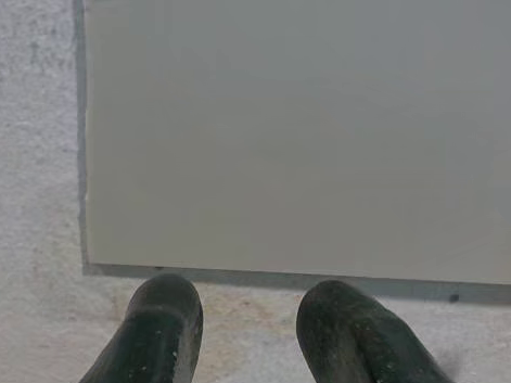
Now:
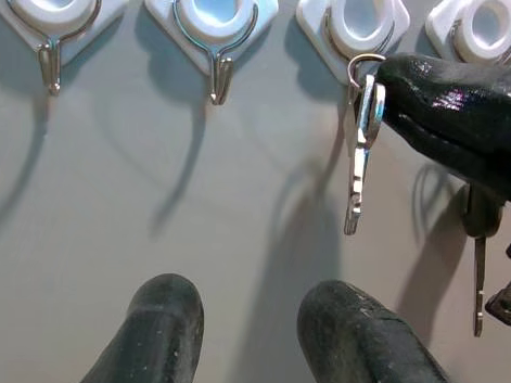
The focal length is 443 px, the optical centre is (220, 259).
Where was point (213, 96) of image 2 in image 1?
out of view
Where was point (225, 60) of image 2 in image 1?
out of view
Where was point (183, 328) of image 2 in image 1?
on the gripper
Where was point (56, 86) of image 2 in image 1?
out of view
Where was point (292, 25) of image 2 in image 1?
out of view
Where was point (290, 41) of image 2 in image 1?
out of view
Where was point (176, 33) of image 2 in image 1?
out of view
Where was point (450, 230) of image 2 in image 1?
out of view
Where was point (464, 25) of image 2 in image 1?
out of view
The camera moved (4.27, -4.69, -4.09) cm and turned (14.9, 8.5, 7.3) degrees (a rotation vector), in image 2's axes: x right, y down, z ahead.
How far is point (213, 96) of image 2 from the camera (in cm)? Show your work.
Match in image 1: out of view, so can't triangulate
Depth ≈ 17.7 cm
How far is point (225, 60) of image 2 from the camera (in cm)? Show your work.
Match in image 1: out of view, so can't triangulate
Depth ≈ 17.2 cm
